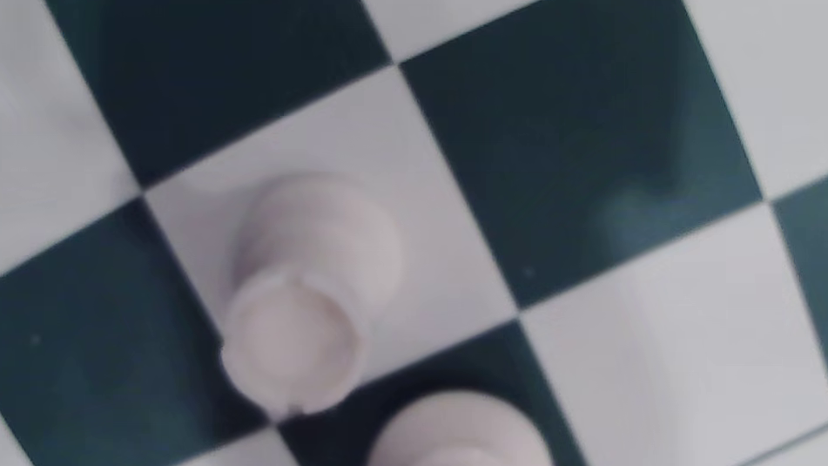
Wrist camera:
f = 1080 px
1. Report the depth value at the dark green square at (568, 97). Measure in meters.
0.13 meters
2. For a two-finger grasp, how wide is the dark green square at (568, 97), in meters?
0.04 meters
